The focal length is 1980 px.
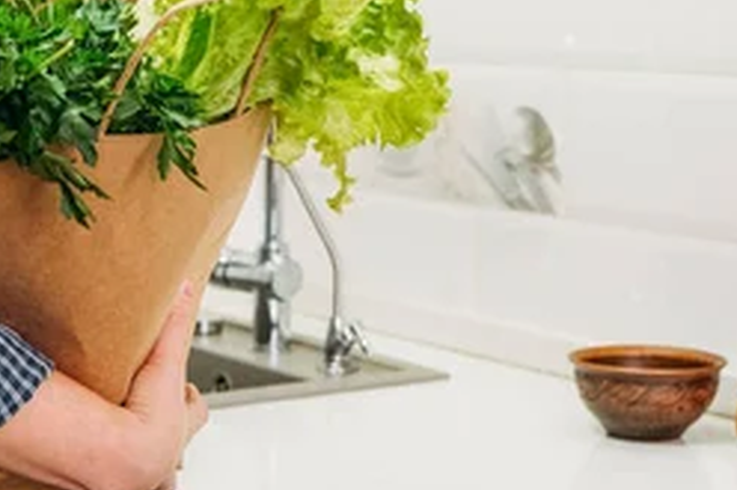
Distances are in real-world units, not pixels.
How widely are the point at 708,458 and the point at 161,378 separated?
2.43 ft

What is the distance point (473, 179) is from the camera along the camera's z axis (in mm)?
2320

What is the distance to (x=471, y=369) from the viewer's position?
2.25m

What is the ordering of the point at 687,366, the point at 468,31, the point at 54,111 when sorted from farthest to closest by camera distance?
1. the point at 468,31
2. the point at 687,366
3. the point at 54,111

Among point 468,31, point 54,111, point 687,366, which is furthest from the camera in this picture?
point 468,31

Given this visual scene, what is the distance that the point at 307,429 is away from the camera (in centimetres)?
196

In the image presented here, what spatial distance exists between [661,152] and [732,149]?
0.31 ft

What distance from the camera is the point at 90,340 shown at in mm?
1192

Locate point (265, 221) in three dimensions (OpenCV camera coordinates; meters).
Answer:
(-0.12, -0.03, 2.38)

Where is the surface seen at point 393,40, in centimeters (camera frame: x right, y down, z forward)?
(1, -12, 121)

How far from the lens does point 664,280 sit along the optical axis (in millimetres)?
2098

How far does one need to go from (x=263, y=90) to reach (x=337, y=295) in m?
1.08

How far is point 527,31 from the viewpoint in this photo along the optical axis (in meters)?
2.24

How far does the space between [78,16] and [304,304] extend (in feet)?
4.83

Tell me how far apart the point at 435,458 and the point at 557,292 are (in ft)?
1.43

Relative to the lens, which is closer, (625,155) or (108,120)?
(108,120)

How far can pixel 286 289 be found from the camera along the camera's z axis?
7.69ft

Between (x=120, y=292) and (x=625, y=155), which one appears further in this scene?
(x=625, y=155)

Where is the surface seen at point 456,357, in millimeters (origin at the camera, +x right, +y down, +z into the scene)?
(102, 132, 2315)

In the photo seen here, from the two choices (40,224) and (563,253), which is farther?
(563,253)

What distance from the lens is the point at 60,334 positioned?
3.88 feet

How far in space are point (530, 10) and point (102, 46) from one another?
1.18m

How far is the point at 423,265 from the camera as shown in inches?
94.3
